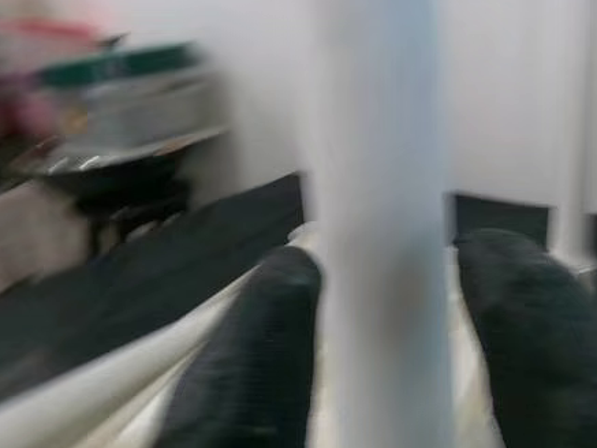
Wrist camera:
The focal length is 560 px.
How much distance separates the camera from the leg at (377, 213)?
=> 10.3 cm.
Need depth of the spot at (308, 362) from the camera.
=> 8.4 cm.
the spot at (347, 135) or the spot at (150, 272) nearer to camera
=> The spot at (347, 135).
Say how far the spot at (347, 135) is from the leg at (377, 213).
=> 1.6 cm.
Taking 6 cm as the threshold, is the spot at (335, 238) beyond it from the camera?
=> Yes.
